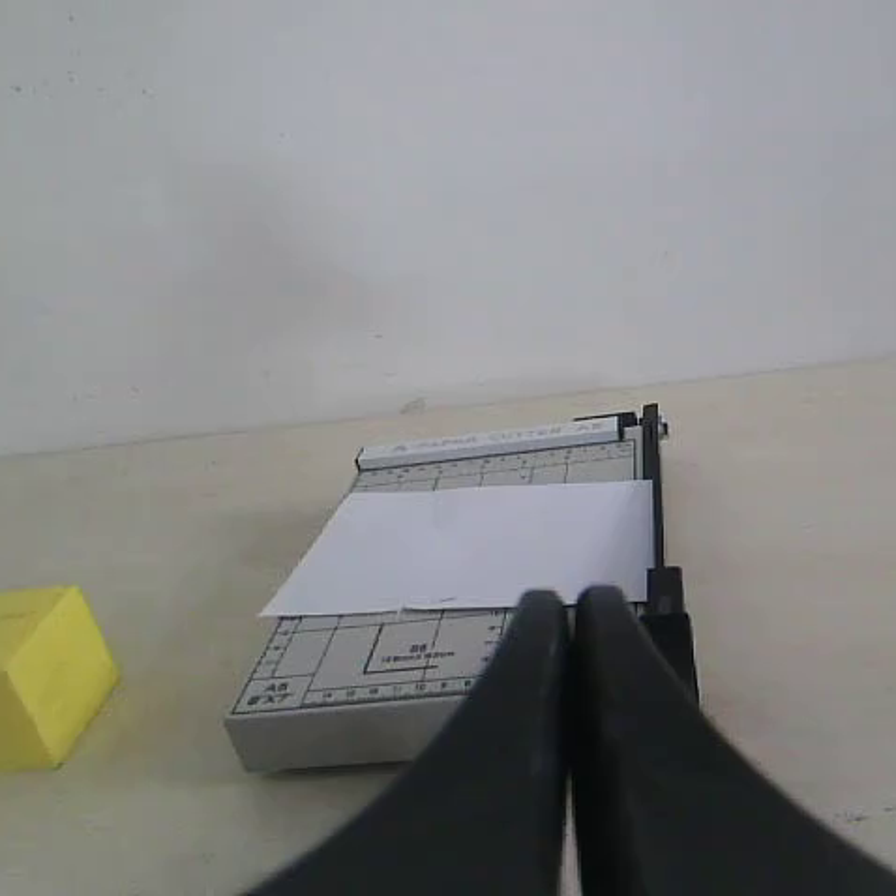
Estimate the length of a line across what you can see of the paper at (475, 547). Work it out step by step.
Physical size ≈ 18.4 cm
Endpoints: (305, 555), (652, 540)
Size in the image = √((652 − 305)² + (555 − 540)²) = 347 px
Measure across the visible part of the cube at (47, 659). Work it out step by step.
Physical size ≈ 8.2 cm
Endpoints: (47, 589), (47, 767)
Size in the image = 767 − 589 = 178 px
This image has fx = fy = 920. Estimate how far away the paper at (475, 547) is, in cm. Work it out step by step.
Distance = focal length × physical size ÷ size in the image = 920 × 18.4 ÷ 347 = 48.8 cm
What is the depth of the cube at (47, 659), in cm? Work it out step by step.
Distance = focal length × physical size ÷ size in the image = 920 × 8.2 ÷ 178 = 42.4 cm
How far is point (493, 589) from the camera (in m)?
0.44
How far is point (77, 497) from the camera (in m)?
0.69
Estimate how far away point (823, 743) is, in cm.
37.4
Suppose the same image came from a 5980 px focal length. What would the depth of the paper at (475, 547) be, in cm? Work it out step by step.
Distance = focal length × physical size ÷ size in the image = 5980 × 18.4 ÷ 347 = 317.1 cm
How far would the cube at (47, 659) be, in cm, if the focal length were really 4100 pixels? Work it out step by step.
Distance = focal length × physical size ÷ size in the image = 4100 × 8.2 ÷ 178 = 188.9 cm
